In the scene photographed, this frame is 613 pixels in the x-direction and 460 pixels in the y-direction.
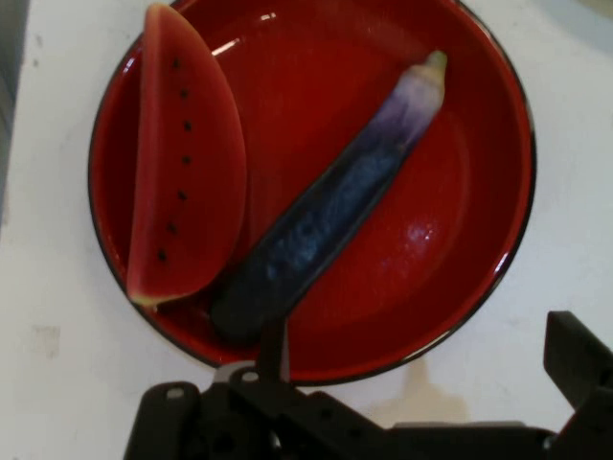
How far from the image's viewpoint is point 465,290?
0.984 feet

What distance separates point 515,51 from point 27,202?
31.1 cm

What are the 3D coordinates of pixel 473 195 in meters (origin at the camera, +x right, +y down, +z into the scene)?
(0.094, -0.019, 0.327)

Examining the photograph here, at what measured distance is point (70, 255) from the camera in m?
0.35

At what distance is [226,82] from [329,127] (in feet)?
0.21

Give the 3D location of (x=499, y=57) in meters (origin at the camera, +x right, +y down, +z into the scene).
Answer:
(0.101, -0.091, 0.308)

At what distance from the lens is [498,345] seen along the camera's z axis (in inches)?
12.50

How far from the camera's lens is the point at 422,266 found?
0.33m

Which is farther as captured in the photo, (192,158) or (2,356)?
(2,356)

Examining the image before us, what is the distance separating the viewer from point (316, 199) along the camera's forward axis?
30.2cm

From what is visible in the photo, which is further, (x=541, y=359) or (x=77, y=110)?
(x=77, y=110)

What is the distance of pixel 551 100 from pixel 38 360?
0.34m

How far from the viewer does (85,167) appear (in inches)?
14.29

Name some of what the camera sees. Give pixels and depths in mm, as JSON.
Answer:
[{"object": "red watermelon slice", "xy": [182, 154], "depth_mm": 285}, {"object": "red plate", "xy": [461, 191], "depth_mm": 331}, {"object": "purple eggplant", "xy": [326, 216], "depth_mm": 299}]

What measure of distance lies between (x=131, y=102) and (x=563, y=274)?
260 mm

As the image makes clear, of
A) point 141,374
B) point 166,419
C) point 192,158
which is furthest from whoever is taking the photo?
point 141,374

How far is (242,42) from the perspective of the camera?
0.36 metres

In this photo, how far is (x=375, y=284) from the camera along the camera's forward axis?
12.87 inches
